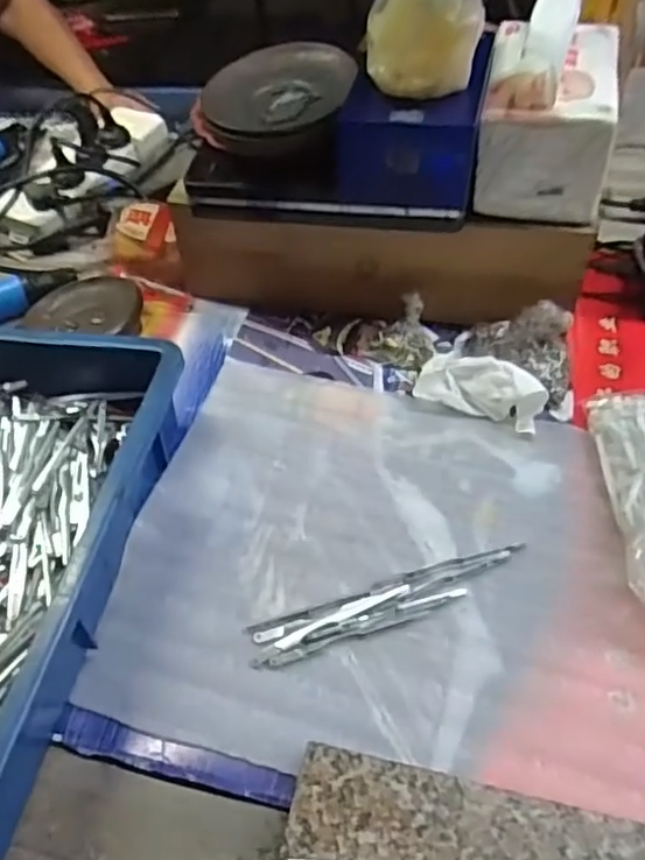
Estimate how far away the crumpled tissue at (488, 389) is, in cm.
52.7
